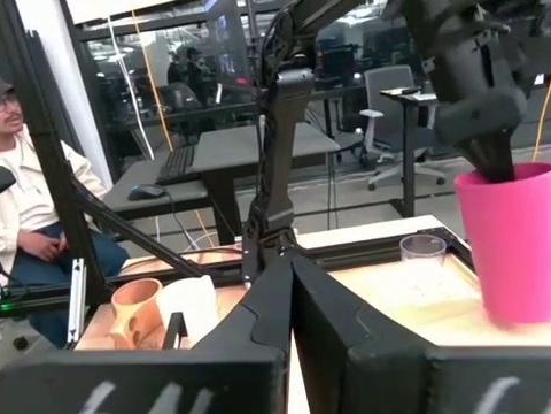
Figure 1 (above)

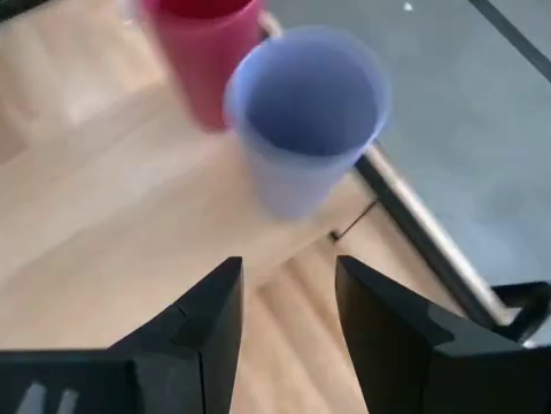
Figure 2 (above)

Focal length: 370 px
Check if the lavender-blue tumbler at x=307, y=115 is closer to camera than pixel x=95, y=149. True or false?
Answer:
true
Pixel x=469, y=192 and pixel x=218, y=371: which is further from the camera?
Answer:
pixel x=469, y=192
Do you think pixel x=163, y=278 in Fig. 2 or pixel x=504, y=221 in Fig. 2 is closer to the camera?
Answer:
pixel x=163, y=278 in Fig. 2
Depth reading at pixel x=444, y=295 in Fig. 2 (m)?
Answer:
0.43 m
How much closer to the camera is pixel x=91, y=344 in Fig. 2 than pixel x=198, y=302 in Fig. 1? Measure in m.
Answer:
0.32 m
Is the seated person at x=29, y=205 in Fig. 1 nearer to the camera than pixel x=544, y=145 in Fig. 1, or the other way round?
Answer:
the seated person at x=29, y=205 in Fig. 1
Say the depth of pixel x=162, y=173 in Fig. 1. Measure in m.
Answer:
1.40 m
